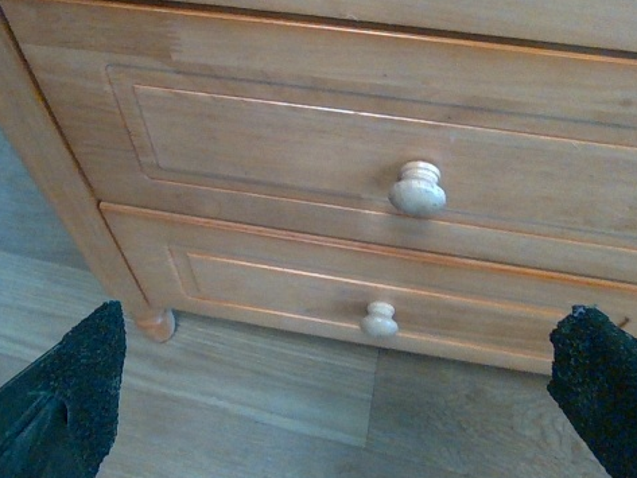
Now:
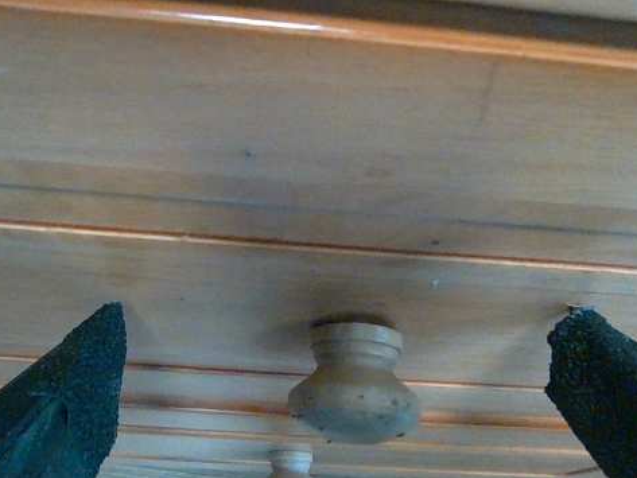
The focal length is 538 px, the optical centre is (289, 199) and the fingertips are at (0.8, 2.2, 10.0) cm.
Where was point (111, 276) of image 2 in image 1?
[319, 131]
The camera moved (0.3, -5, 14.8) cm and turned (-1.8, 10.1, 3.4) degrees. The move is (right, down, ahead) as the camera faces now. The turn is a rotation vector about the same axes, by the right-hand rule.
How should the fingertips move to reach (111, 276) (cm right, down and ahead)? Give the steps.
Match in image 1: (319, 131)
Lens distortion: small
Without the rotation = (319, 131) rotated by (1.8, -10.1, -3.4) degrees = (219, 114)
Parallax in y = 114 − 276 = -162 px
Pixels from centre = 114 − 199 = -85 px
Depth = (focal length × move down − pixels from centre × move ahead) ÷ parallax = (538 × (-5) − (-85) × 14.8) ÷ (-162) = (-2690 − (-1258)) ÷ (-162) = -1432 ÷ (-162) = 8.8 cm
Right of the camera = (x − centre x) × depth ÷ focal length = (111 − 289) × 8.8 ÷ 538 = -2.9 cm
Down from the camera = (y − centre y) × depth ÷ focal length = (276 − 199) × 8.8 ÷ 538 = 1.3 cm
Offset = (right, down, depth) − fingertips = (-2.9, 1.3, 8.8) − (0.8, 2.2, 10.0) = (-3.7, -0.9, -1.2) cm
Between the fingers? maybe
